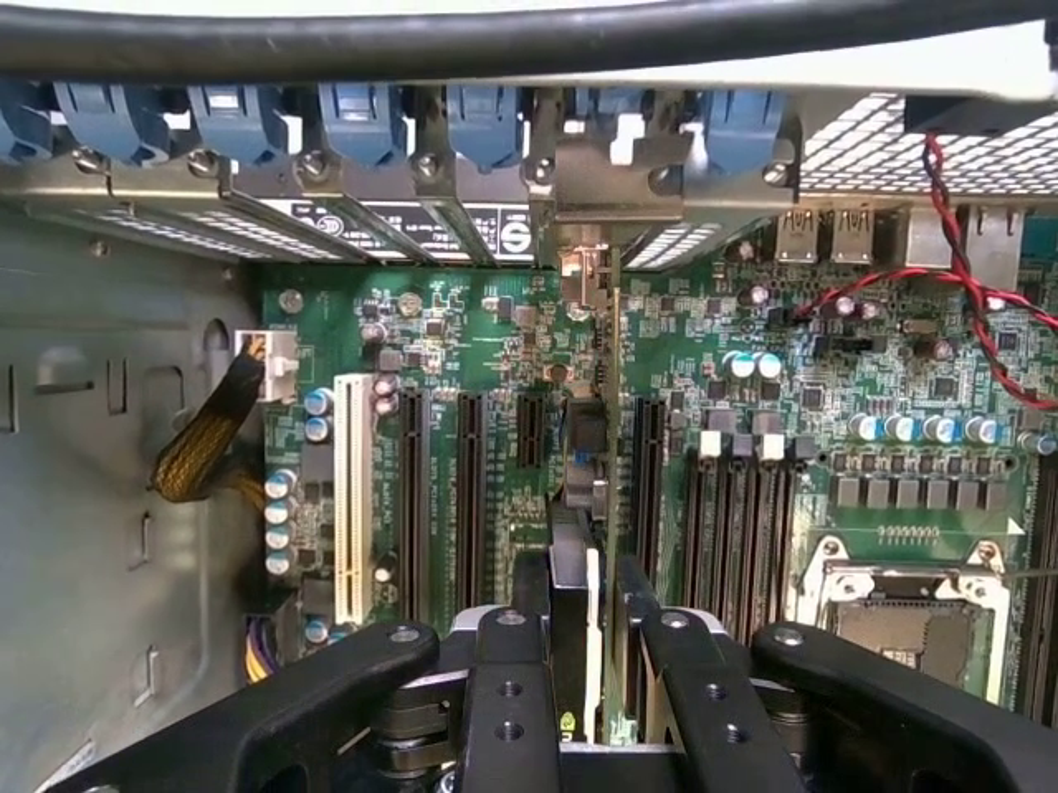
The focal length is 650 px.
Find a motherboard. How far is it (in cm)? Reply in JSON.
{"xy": [829, 470], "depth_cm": 22.8}
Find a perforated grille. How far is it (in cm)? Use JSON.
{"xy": [862, 152], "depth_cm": 14.7}
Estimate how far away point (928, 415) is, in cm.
22.6
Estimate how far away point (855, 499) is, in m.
0.222
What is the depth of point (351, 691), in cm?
9.1
